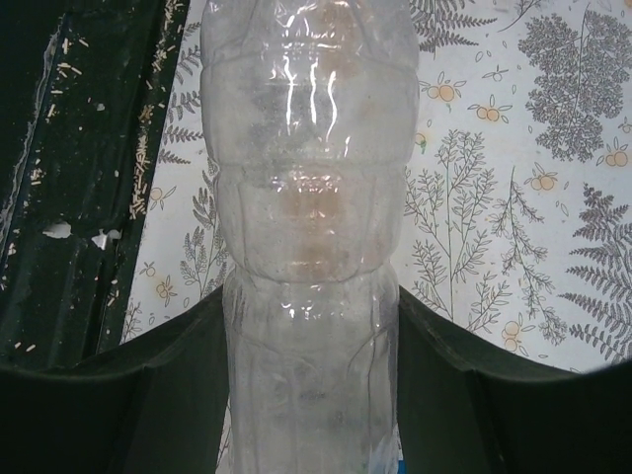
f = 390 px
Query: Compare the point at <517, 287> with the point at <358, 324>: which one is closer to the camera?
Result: the point at <358, 324>
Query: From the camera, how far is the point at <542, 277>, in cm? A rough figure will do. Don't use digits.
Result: twenty-five centimetres
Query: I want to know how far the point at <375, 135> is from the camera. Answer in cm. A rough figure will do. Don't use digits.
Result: nine centimetres
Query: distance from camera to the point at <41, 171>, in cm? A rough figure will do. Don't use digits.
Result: twenty-six centimetres
